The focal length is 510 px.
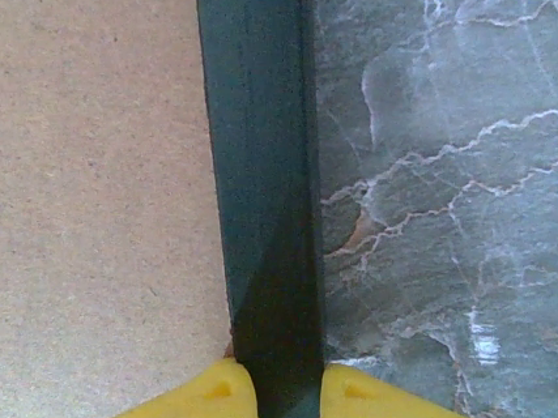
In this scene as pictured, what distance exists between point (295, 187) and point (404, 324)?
3.9cm

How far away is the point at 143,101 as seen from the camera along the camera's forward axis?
9.0cm

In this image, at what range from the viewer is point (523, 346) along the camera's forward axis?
97 millimetres

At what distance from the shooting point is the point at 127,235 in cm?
9.9

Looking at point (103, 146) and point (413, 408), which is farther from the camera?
point (103, 146)

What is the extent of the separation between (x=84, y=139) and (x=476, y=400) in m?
0.09

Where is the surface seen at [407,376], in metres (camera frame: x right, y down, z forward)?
(0.026, 0.034, 0.103)

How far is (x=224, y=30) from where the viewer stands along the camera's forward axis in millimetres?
75

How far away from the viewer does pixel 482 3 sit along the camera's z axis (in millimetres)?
78

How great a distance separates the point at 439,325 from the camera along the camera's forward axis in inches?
3.85

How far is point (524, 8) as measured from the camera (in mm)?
78

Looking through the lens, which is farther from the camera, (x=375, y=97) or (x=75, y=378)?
(x=75, y=378)

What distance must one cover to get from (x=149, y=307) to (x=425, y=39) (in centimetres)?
7.2

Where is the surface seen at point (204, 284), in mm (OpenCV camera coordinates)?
(-14, 15, 101)

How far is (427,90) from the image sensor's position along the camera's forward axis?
84 millimetres

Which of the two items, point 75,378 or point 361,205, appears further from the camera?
point 75,378

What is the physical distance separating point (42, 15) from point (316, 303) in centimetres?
6.7

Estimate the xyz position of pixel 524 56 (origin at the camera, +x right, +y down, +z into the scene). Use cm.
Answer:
(3.9, -2.4, 8.0)

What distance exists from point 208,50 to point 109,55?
22 millimetres

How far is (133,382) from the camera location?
111mm

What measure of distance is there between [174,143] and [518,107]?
59 millimetres
